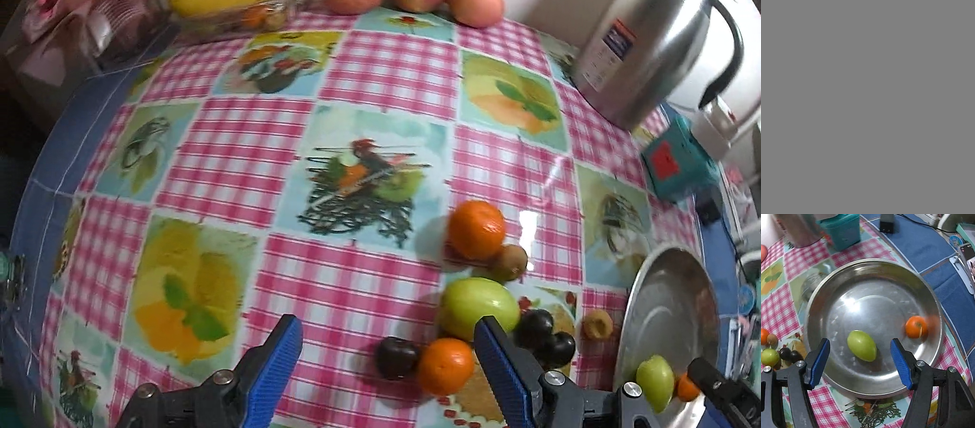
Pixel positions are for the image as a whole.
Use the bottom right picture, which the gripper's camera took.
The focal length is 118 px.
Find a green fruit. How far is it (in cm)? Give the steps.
Position in the image: (861, 348)
Edge pixels: (849, 333), (875, 359)
Span in the image = √((875 − 849)² + (359 − 333)²) = 37 px
True span ≈ 5.5 cm
Depth = focal length × true span / span in the image = 118 × 5.5 / 37 = 17.5 cm
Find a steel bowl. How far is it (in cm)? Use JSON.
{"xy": [840, 382], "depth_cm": 15.9}
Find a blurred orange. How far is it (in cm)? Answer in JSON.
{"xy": [916, 327], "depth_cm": 16.5}
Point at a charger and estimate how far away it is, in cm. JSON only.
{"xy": [886, 223], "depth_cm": 22.9}
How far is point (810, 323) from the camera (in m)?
0.188
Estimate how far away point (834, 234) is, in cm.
20.0
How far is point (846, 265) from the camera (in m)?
0.203
